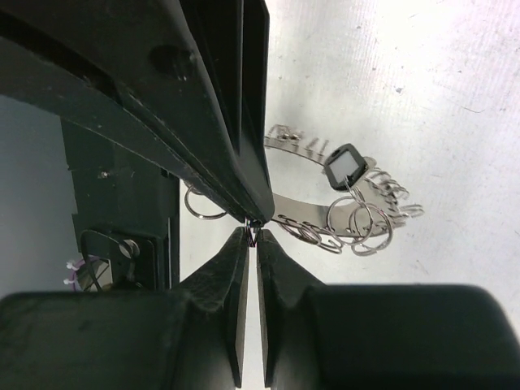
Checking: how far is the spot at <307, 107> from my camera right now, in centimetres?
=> Roughly 32.5 cm from the viewpoint.
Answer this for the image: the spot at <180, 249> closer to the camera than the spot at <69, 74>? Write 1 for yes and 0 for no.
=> 0
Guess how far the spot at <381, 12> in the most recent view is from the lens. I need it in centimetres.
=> Approximately 28.1 cm.
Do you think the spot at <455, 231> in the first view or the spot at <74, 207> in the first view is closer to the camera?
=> It looks like the spot at <455, 231> in the first view is nearer.
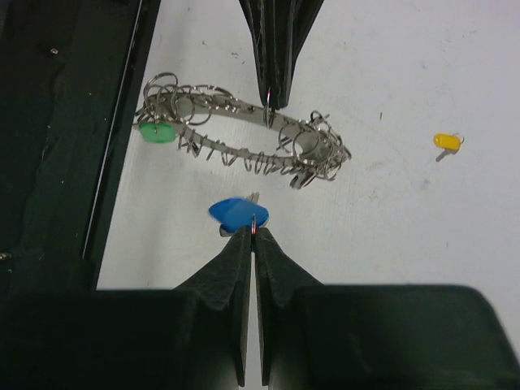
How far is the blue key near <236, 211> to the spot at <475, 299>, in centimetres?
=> About 13.1 cm.
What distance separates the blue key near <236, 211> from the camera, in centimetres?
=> 15.9 cm, roughly.
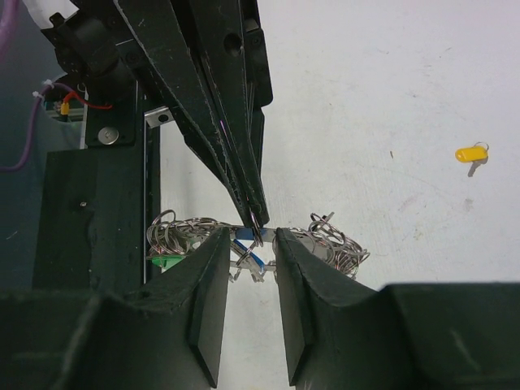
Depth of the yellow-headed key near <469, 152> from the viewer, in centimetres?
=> I'd say 49.1 cm.
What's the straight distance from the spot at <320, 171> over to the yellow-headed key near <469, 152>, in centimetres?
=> Best guess: 24.1 cm.
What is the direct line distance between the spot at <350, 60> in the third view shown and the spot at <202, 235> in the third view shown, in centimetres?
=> I'd say 48.9 cm.
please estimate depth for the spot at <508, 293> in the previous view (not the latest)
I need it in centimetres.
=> About 52.4 cm.
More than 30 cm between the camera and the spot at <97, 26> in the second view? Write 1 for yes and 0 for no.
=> 1
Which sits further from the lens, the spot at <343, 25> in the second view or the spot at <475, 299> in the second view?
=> I'd go with the spot at <343, 25> in the second view.
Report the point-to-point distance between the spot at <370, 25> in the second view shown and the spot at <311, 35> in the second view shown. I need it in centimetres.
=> Roughly 10.6 cm.
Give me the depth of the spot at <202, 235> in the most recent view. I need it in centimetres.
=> Close to 17.6 cm.
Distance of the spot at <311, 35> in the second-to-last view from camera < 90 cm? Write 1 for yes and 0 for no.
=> 1
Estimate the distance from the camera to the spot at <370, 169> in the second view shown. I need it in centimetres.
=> 47.8 cm.
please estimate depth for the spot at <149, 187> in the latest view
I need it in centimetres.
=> About 45.5 cm.
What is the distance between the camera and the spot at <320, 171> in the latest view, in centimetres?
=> Roughly 47.0 cm from the viewpoint.
